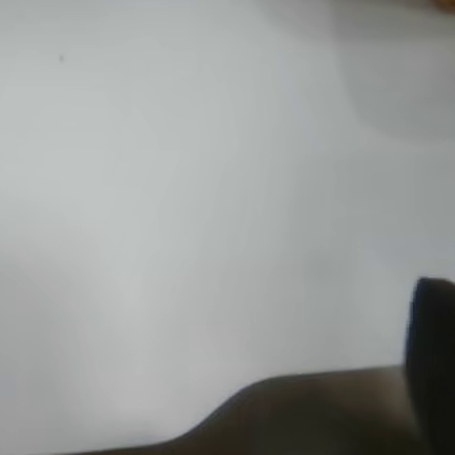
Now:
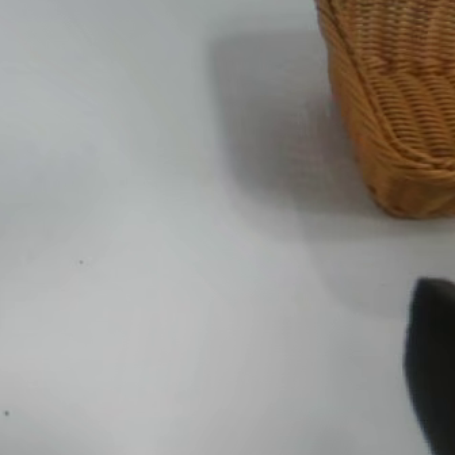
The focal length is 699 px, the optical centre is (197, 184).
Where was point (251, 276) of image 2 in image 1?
[268, 83]
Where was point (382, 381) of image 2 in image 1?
[406, 212]
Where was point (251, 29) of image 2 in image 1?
out of view
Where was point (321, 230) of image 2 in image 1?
[357, 25]
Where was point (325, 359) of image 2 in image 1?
[346, 186]
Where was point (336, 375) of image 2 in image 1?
[356, 205]
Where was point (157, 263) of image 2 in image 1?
[157, 62]
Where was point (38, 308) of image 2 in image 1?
[15, 115]
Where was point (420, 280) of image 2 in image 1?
on the gripper
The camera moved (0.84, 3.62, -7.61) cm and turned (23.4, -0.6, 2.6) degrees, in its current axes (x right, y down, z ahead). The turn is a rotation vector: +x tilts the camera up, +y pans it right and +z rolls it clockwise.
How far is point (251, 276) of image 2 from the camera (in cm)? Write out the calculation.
Match in image 1: (268, 83)
Lens distortion: small
Without the rotation = (268, 83) rotated by (-23.4, 0.6, -2.6) degrees = (279, 370)
Shift in y = 370 - 276 = 94 px
Pixels from centre = 370 - 184 = 186 px
Depth = (focal length × move down - pixels from centre × move ahead) / shift = (699 × 3.62 - 186 × (-7.61)) / 94 = (2530.38 - (-1415.46)) / 94 = 3945.84 / 94 = 42.0 cm
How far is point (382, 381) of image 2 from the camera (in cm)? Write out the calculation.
Match in image 1: (406, 212)
Lens distortion: small
Without the rotation = (406, 212) rotated by (-23.4, 0.6, -2.6) degrees = (445, 509)
Shift in y = 509 - 381 = 128 px
Pixels from centre = 509 - 184 = 325 px
Depth = (focal length × move down - pixels from centre × move ahead) / shift = (699 × 3.62 - 325 × (-7.61)) / 128 = (2530.38 - (-2473.25)) / 128 = 5003.63 / 128 = 39.1 cm
